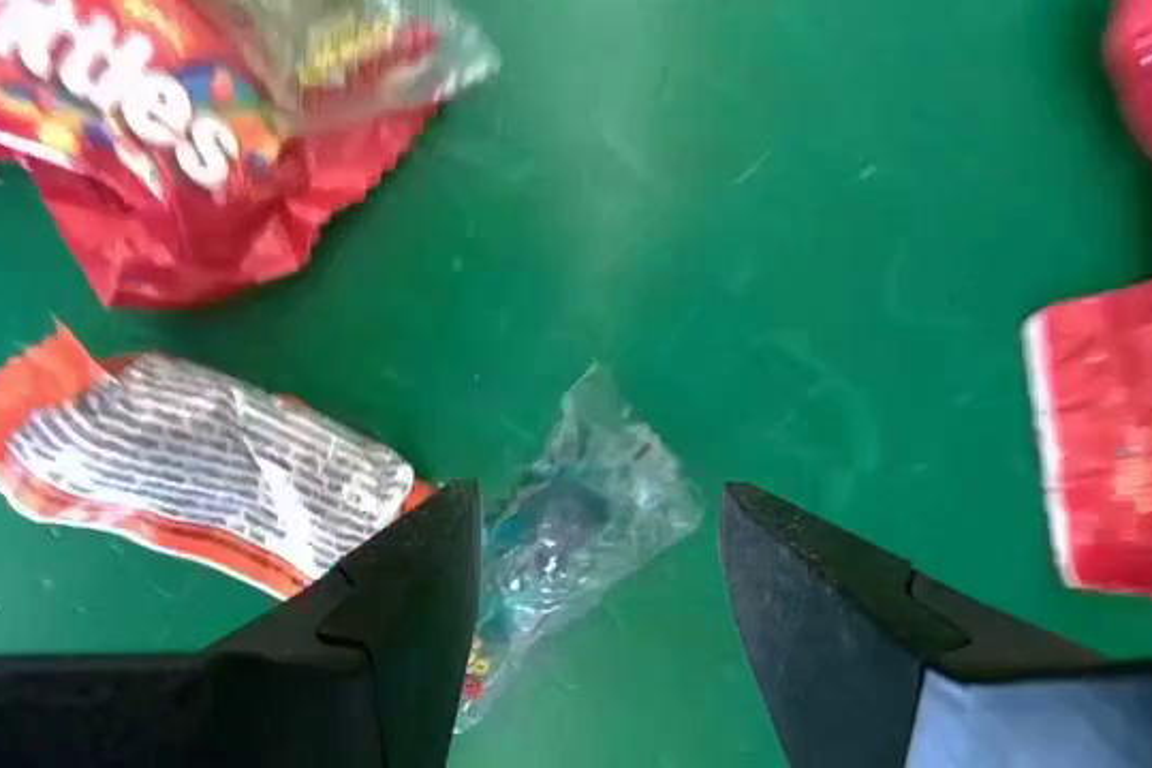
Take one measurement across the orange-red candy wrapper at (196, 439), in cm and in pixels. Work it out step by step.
True size: about 3.3 cm
Opposite edges: (162, 550), (218, 372)
Apparent size = sqrt((218 - 162)^2 + (550 - 372)^2) = 187 px
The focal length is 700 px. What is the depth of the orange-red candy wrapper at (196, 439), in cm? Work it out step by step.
Depth = focal length * true size / apparent size = 700 * 3.3 / 187 = 12.4 cm
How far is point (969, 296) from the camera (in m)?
0.15
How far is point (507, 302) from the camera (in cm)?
13.6
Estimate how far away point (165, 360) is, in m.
0.12
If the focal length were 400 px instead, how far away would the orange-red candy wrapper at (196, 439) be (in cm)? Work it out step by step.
Depth = focal length * true size / apparent size = 400 * 3.3 / 187 = 7.1 cm
